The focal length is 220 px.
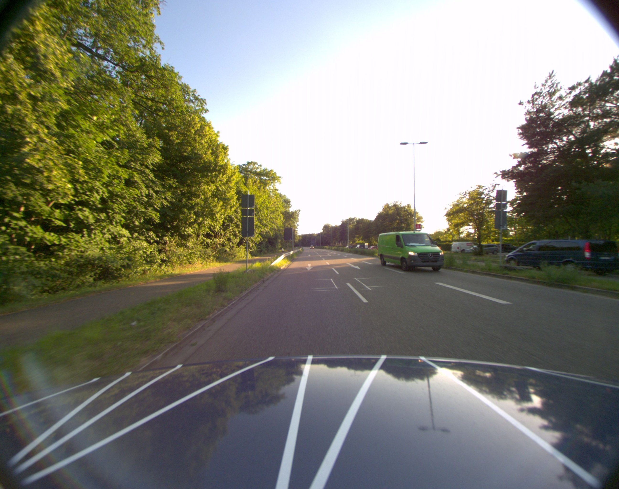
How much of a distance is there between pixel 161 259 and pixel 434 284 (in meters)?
13.7

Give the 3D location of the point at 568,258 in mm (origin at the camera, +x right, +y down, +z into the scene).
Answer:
(13750, 639, 11572)

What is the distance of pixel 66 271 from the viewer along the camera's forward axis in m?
7.34

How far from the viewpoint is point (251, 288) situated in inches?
326

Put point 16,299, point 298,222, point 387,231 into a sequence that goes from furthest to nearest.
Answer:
point 298,222 → point 387,231 → point 16,299

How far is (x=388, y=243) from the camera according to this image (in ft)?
48.0

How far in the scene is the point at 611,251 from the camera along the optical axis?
1008cm

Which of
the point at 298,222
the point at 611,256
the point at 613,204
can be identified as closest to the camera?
the point at 611,256

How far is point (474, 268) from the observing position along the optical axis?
11372mm

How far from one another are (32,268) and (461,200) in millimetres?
35659

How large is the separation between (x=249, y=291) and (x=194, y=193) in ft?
25.7

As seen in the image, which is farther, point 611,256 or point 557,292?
point 611,256

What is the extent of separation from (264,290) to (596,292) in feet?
33.3

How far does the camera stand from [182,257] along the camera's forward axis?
1400 centimetres

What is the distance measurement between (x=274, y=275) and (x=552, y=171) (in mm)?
18574

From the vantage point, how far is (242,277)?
30.8 feet

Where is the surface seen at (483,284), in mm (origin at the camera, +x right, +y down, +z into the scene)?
(6839, 1473, 8609)

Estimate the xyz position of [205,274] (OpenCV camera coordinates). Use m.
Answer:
(-5.84, 1.54, 12.01)

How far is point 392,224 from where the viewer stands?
187 ft

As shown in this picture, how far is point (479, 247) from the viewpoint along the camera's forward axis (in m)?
28.5

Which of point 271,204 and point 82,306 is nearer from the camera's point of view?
point 82,306

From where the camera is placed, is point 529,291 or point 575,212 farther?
point 575,212

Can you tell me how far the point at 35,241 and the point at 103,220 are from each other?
2201 millimetres
